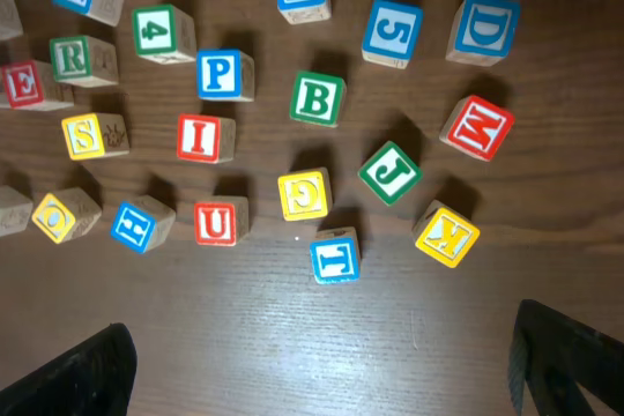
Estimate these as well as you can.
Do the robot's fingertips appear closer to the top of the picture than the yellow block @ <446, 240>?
No.
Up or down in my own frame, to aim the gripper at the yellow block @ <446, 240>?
The gripper should go down.
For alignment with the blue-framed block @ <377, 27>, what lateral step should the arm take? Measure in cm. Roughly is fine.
Roughly 4 cm right.
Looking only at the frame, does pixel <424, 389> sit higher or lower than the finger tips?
Pixel <424, 389> is lower in the frame.
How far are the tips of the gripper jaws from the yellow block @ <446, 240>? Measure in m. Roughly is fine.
About 0.17 m.
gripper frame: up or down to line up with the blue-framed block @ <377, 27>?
You'd move up.
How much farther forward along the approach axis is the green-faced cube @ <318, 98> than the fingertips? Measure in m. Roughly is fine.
That'd be 0.17 m.
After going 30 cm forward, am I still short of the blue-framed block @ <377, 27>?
No.
